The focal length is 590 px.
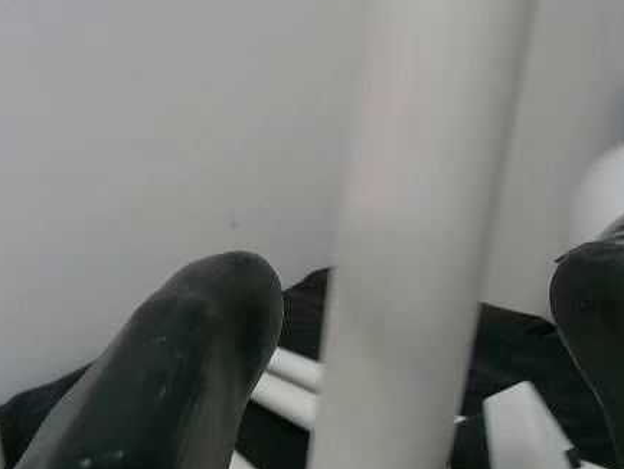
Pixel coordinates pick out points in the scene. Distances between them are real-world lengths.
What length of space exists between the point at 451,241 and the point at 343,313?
0.070ft

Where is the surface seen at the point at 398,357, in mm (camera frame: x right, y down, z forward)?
(14, 20, 94)

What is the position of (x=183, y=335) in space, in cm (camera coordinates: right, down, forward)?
(-1.5, 1.2, 7.1)

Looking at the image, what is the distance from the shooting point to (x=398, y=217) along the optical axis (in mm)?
91

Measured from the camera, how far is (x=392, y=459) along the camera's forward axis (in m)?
0.10

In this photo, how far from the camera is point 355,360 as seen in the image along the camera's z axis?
96 mm

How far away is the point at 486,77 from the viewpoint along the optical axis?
0.09 m

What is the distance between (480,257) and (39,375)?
22.18 inches

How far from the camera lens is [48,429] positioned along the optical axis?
0.06 meters

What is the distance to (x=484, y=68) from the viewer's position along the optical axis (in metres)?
0.09

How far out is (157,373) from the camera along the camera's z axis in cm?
6.5

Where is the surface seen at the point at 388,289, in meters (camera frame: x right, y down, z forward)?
(0.012, 0.009, 0.091)

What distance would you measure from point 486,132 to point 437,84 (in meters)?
0.01

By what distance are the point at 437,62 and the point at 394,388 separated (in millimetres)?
52

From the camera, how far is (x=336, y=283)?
0.324ft

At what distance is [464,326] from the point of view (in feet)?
0.32

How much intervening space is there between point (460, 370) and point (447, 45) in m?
0.05
